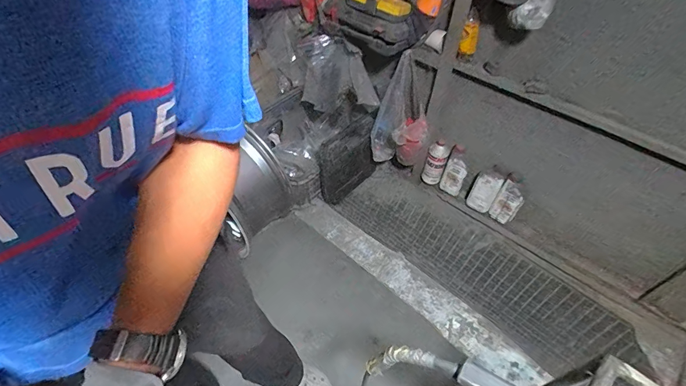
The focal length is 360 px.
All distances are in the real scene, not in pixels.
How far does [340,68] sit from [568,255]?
107.6cm

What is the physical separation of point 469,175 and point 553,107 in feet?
1.266

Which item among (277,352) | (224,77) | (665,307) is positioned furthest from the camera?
(665,307)

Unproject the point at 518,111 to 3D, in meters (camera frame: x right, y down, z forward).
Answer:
(0.570, -0.264, 1.186)

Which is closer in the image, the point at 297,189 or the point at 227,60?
the point at 227,60

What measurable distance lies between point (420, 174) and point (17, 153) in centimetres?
144.8

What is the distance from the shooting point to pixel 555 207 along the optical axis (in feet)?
4.557

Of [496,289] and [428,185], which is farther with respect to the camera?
[428,185]

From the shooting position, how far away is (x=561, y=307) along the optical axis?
124.6 cm

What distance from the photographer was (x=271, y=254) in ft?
4.226

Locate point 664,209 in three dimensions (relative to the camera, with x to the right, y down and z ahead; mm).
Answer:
(1005, 52, 1140)

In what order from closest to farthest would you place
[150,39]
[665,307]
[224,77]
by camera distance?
[150,39] → [224,77] → [665,307]

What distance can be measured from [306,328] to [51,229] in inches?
40.16

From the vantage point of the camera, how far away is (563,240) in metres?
1.365

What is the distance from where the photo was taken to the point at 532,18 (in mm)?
985

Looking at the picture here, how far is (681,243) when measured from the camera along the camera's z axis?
114.6 cm

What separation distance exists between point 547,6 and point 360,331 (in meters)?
1.035

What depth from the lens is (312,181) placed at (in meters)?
1.414

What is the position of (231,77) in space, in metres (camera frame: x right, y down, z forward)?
(-0.079, -0.081, 0.256)

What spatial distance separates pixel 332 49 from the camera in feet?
4.182

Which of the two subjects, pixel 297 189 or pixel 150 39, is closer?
pixel 150 39

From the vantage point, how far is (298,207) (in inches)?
57.28

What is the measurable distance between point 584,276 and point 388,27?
1.119 meters
